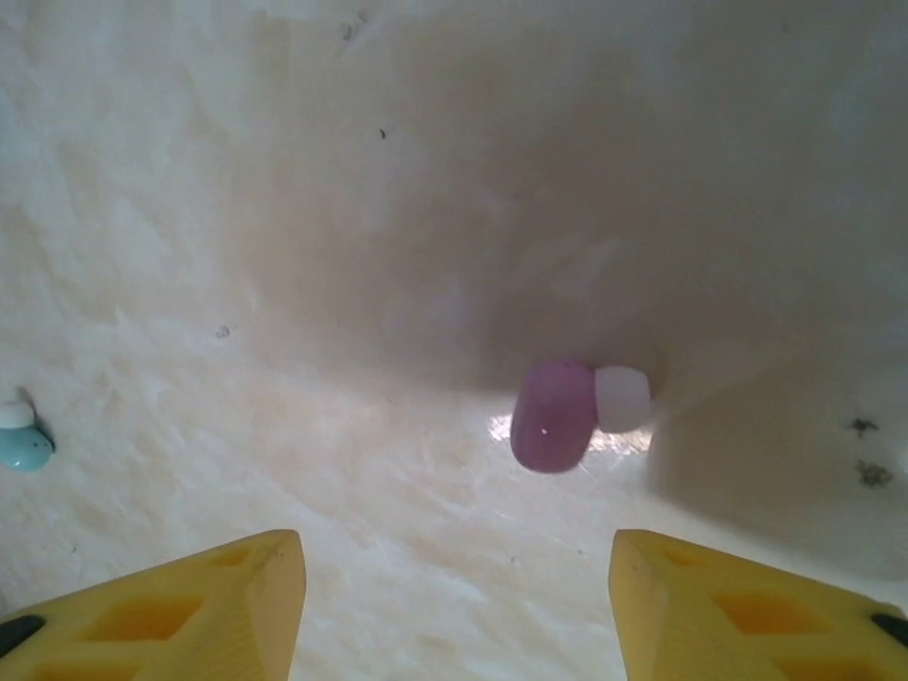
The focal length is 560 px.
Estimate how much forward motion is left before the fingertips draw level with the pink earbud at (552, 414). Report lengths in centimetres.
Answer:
1.4 cm
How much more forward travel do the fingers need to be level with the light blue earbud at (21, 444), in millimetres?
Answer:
101 mm
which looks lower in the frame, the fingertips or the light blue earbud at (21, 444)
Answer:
the fingertips
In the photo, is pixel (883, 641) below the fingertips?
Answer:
yes
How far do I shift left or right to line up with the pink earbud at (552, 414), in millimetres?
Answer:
right by 17 mm
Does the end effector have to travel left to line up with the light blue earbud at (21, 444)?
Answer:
yes
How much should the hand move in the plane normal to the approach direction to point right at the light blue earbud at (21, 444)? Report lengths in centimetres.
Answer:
left by 16.1 cm and down by 5.0 cm
